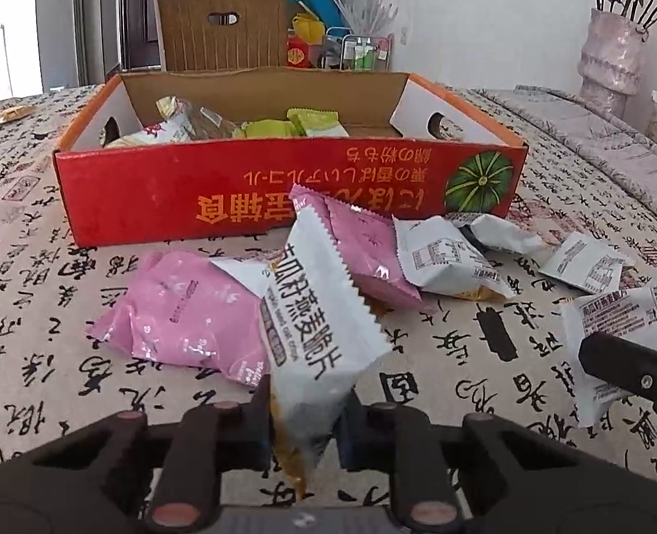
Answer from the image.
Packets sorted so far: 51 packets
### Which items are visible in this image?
Pink, white and green packets, an open cardboard box, a patterned tablecloth, a black gripper and a wrapped vase are visible.

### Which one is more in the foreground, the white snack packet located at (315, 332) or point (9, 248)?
the white snack packet located at (315, 332)

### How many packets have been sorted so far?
51 packets

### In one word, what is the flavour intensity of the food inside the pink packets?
Unknown

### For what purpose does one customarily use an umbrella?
One uses an umbrella to remain sheltered from rain or strong sunlight.

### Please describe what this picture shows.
A black gripper holds a white snack packet above a table covered with a cloth bearing written characters, with other packets and an open cardboard box nearby.

